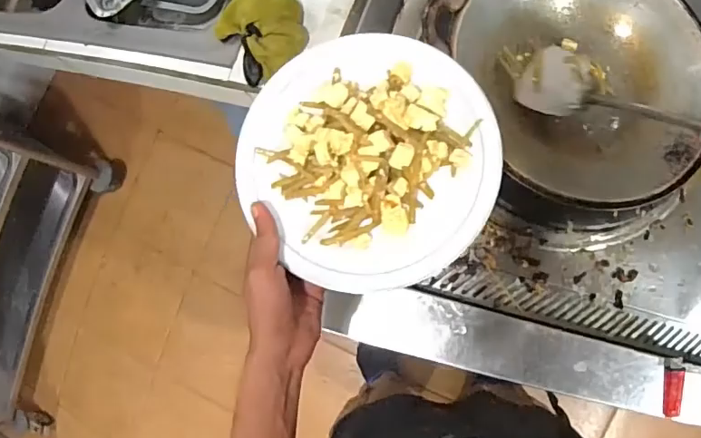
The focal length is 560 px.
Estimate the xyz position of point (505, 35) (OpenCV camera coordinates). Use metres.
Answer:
(0.180, -0.227, 0.635)

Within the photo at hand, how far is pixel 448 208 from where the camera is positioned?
0.47 m

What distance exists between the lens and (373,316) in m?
0.65

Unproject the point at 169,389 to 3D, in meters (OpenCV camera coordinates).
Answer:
(-0.517, 0.453, 1.439)

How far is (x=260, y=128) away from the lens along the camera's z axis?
0.48 meters

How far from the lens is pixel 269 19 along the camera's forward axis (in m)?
0.74

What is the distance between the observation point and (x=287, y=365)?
43.6 centimetres

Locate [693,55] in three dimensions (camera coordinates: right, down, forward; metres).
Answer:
(0.413, -0.213, 0.574)

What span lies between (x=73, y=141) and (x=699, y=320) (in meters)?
1.65

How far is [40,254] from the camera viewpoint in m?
1.35

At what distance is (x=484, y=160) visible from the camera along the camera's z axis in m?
0.46

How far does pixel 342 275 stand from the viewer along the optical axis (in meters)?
0.47

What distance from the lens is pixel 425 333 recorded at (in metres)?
0.64
